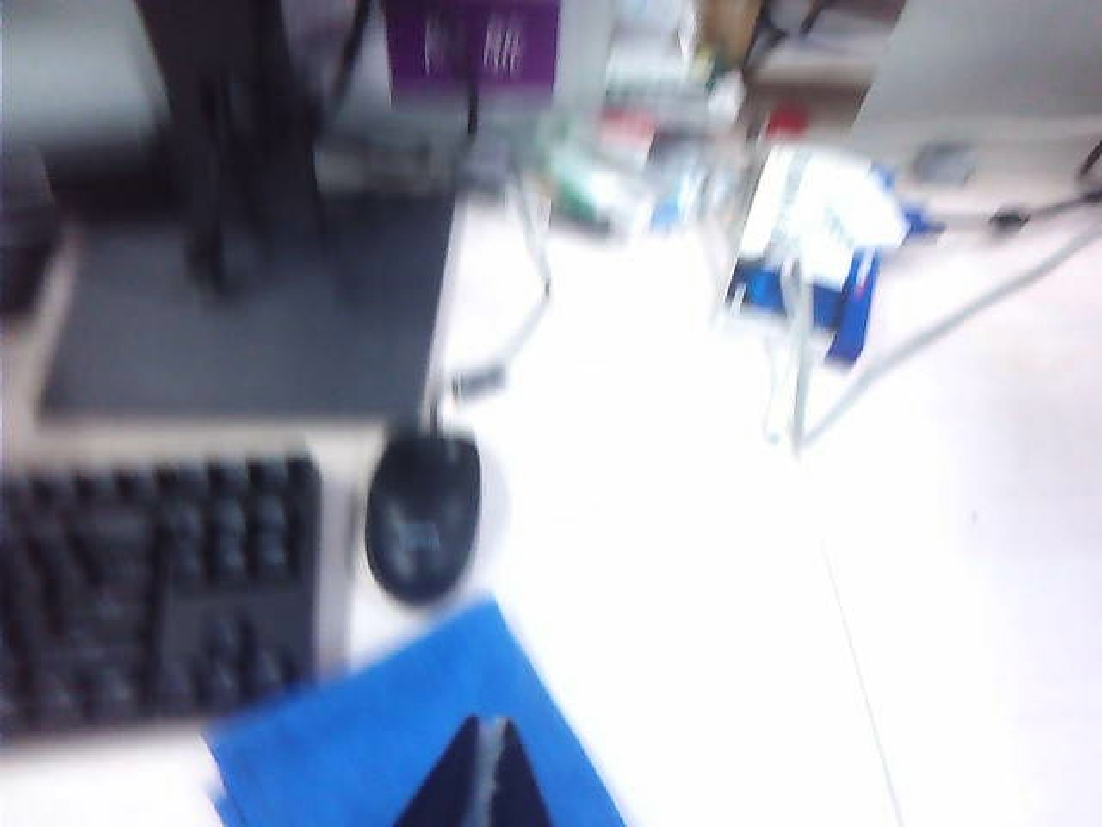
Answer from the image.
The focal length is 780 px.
Operator: How wide must the gripper open to fit around the mouse located at (424, 512)? Tell me briefly.
Robot: 58 mm
Operator: Length of the mouse located at (424, 512) (longest side)? Tell me briefly.
Robot: Around 98 mm, longest side.
Operator: I'd like the distance from the camera to the mouse located at (424, 512). Tell me briefly.
Robot: The depth is 405 mm.
